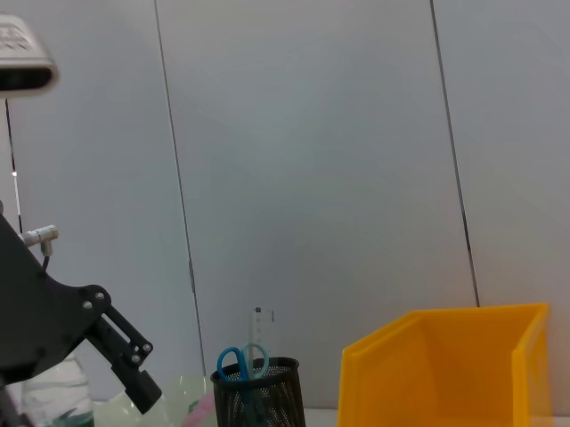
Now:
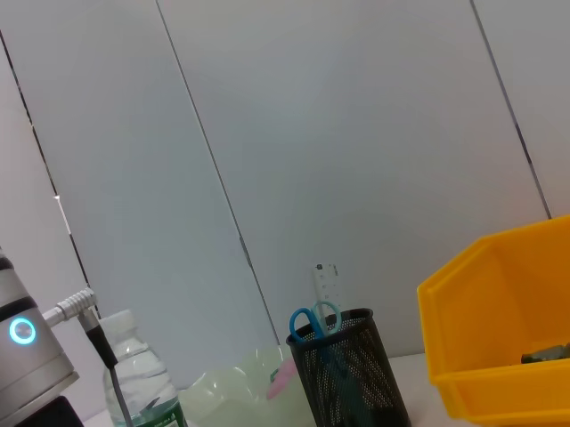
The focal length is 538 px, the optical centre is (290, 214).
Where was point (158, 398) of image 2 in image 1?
[74, 409]
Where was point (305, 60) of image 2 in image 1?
[286, 110]
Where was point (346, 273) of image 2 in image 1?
[284, 318]
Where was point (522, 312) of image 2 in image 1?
[437, 388]
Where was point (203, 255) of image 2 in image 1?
[149, 272]
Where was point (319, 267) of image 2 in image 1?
[257, 310]
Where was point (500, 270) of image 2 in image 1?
[424, 344]
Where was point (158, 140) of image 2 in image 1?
[129, 151]
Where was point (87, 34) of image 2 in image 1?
[82, 35]
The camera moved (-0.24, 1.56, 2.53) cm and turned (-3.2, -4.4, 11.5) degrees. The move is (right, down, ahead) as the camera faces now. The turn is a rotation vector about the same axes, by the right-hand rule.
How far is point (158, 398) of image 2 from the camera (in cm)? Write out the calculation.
Same point in image 1: (74, 409)
Lens distortion: small
Corrected for the turn = (74, 409) rotated by (3.2, 4.4, -11.5) degrees = (162, 405)
Disparity in y = 405 - 398 = 7 px, too small to triangulate
Depth ≈ 48.4 cm
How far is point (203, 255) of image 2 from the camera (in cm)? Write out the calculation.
Same point in image 1: (149, 272)
Lens distortion: small
Corrected for the turn = (149, 272) rotated by (3.2, 4.4, -11.5) degrees = (204, 263)
Disparity in y = 263 - 255 = 8 px, too small to triangulate
Depth ≈ 84.0 cm
